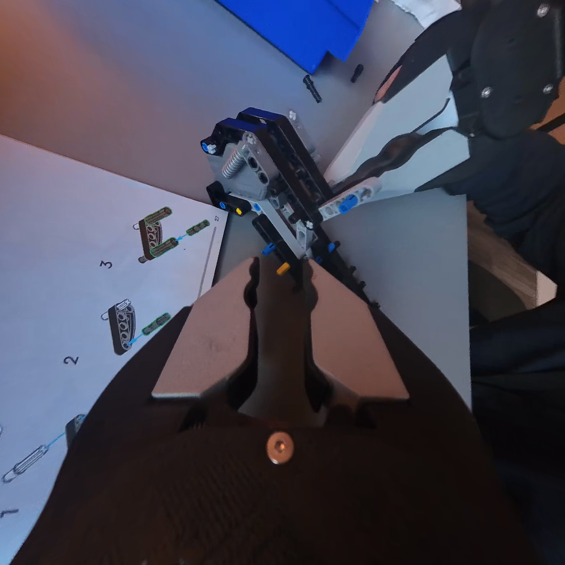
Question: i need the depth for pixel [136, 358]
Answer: About 0.073 meters.

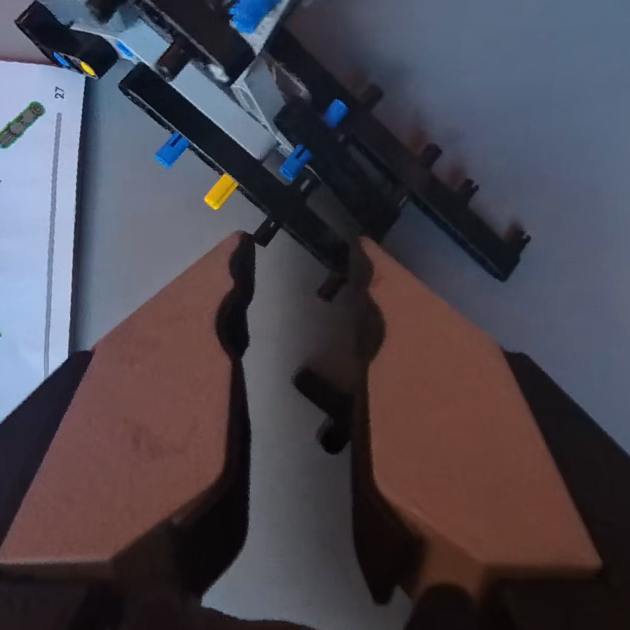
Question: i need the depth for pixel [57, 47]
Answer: About 0.143 meters.

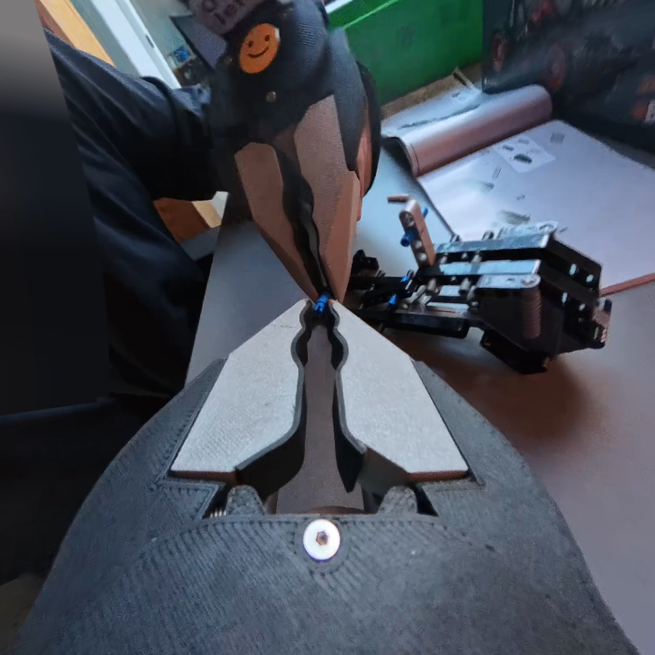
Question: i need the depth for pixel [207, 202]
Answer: About 1.244 meters.

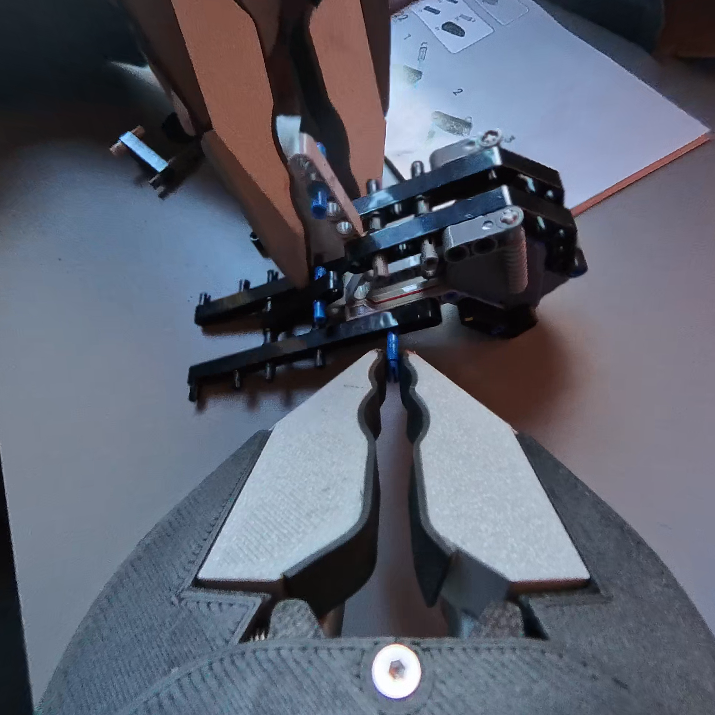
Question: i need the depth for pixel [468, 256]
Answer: About 0.118 meters.

